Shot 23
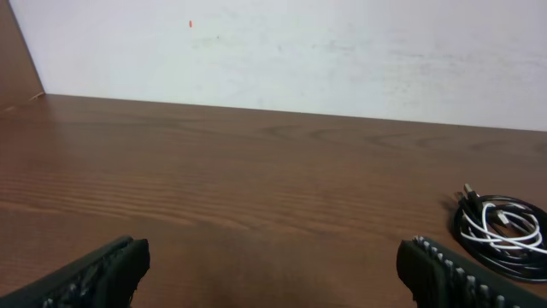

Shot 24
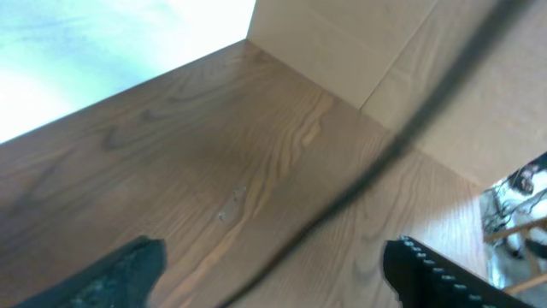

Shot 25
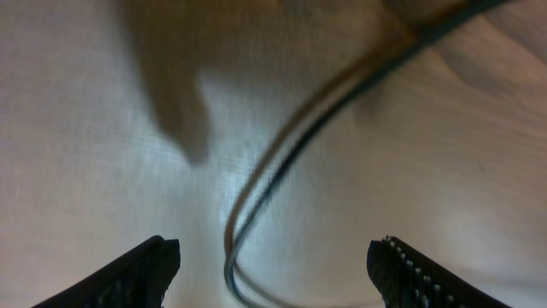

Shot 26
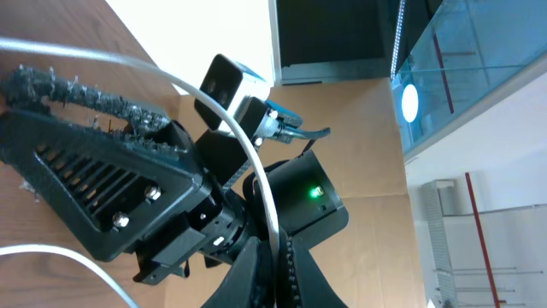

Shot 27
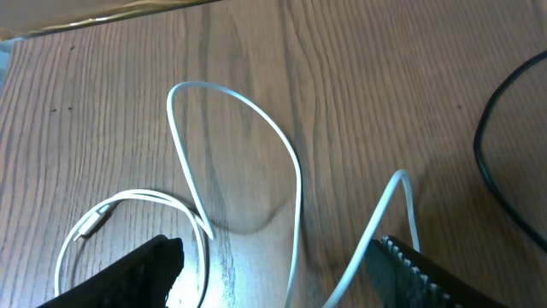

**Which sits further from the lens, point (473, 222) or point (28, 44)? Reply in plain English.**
Of point (28, 44) and point (473, 222), the camera is farther from point (28, 44).

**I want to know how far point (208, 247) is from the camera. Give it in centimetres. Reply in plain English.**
From the viewpoint of this photo, point (208, 247) is 18.4 cm away.

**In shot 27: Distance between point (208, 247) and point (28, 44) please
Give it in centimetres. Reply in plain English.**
Point (28, 44) lies at a distance from point (208, 247) of about 26.9 cm.

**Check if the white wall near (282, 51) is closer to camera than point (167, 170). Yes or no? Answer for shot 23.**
no

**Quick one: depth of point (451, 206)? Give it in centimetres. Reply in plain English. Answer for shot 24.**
The distance from the camera to point (451, 206) is 66.5 cm.

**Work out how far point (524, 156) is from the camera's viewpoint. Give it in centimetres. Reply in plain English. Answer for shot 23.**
Along the camera's viewing axis, point (524, 156) is 50.6 cm out.

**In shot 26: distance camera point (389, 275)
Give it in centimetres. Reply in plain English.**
The scene depth at point (389, 275) is 81.4 cm.

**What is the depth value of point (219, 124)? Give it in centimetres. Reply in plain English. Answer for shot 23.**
Point (219, 124) lies at roughly 54.3 cm from the camera.

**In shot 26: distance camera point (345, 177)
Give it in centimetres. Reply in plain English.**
From where the picture was taken, point (345, 177) is about 90.6 cm away.

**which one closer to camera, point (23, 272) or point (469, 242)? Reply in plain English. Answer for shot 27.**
From the camera's viewpoint, the closer of point (23, 272) and point (469, 242) is point (469, 242).

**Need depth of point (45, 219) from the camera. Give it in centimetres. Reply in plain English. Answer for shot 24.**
Point (45, 219) has a depth from the camera of 34.8 cm.

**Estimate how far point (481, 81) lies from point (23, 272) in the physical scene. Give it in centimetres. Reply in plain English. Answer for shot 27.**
The vector from point (23, 272) to point (481, 81) has a length of 35.2 cm.

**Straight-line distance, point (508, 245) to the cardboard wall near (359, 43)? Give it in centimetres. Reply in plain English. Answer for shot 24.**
As the crow flies, point (508, 245) to the cardboard wall near (359, 43) is 220.9 cm.

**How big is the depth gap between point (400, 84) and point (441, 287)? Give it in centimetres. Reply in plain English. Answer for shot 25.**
The range offset of point (400, 84) beyond point (441, 287) is 4.6 cm.

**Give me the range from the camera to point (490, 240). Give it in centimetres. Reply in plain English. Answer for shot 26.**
Measured from the camera, point (490, 240) is 277.5 cm away.

